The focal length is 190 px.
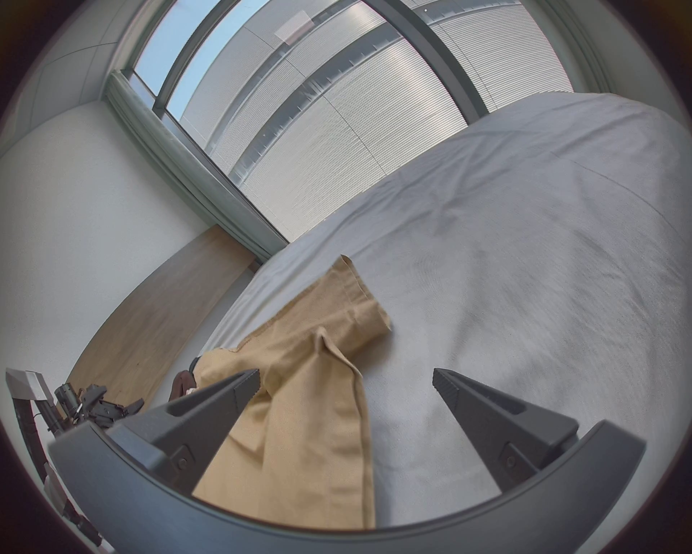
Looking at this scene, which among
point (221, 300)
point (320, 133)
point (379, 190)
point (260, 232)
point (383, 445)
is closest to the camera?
point (383, 445)

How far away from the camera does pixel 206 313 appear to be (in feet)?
2.88

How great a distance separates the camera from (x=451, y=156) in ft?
1.31

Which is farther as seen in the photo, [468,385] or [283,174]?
[283,174]

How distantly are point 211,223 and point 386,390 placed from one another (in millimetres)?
1518

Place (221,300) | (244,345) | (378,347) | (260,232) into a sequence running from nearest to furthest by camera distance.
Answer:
(378,347), (244,345), (221,300), (260,232)

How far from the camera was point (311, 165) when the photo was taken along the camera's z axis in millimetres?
953

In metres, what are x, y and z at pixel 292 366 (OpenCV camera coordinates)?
(-0.043, 0.071, 0.138)

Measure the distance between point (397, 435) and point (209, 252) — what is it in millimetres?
1341

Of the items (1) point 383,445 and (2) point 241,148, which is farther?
(2) point 241,148

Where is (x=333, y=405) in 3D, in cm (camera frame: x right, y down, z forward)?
(-0.7, 8.1, 10.4)

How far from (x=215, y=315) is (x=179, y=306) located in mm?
208

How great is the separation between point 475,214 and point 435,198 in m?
0.12

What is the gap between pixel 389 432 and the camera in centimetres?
10.0

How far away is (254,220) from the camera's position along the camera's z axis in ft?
3.69

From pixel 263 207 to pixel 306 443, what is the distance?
1319 mm

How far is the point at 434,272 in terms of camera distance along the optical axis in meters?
0.18

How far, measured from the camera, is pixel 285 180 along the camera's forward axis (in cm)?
102.4

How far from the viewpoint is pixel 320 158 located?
92.7 centimetres

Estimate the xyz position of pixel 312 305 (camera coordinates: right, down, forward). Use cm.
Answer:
(-5.4, 4.6, 30.0)

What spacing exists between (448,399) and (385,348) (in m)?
0.09

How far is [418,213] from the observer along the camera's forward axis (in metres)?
0.29

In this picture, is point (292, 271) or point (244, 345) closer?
point (244, 345)
